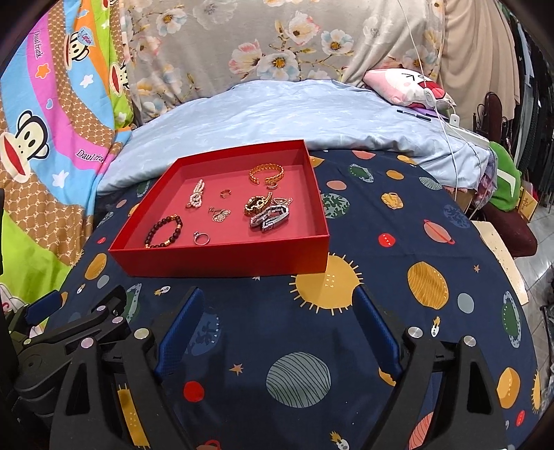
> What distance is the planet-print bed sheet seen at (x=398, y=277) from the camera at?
18.7 cm
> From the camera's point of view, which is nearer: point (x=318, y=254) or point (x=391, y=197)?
point (x=318, y=254)
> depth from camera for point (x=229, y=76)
88.4 cm
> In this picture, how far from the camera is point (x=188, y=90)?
90.0 cm
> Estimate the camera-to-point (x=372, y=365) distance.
13.4 cm
